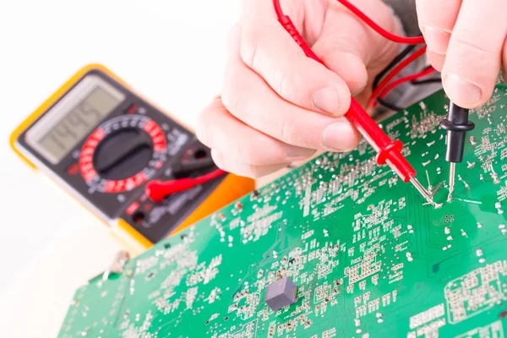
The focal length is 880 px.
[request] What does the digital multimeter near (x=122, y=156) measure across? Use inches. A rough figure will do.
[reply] 3 inches
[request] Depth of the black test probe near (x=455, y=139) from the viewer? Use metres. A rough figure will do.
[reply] 0.35 metres
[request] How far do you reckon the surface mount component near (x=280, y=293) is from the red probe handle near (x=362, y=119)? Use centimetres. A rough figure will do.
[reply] 8 centimetres
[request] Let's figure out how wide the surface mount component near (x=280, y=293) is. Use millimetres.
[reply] 12 millimetres
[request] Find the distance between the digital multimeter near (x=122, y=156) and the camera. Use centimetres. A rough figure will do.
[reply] 54 centimetres
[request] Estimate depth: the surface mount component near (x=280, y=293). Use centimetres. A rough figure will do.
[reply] 36 centimetres
